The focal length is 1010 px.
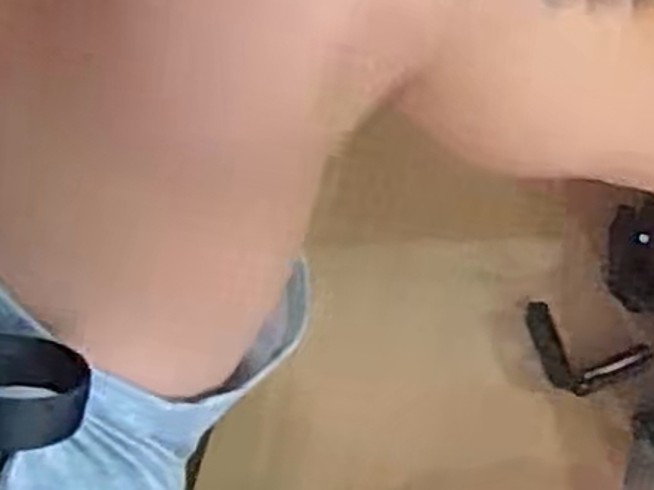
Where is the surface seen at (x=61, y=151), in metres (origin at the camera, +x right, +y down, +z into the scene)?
(-0.092, -0.032, 0.412)

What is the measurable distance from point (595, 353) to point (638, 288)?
0.051 m

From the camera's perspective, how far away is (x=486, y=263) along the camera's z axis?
0.663m

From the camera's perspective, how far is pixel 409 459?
2.079ft

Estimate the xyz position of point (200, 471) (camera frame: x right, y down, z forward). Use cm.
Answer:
(-7.4, 14.1, 64.7)

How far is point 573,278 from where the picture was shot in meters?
0.649

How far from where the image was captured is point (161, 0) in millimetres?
356

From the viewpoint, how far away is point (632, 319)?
63.4cm

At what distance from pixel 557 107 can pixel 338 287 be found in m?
0.264

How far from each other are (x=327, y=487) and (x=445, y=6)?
1.202 ft

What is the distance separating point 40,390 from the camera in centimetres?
45.0

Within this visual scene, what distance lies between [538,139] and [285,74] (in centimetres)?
14.3

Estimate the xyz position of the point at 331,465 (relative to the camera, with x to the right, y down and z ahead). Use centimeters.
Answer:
(0.5, 13.9, 64.1)

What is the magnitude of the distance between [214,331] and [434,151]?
8.27 inches

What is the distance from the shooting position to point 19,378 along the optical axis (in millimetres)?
452

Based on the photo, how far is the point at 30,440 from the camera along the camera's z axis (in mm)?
444

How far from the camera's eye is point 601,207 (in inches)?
25.55
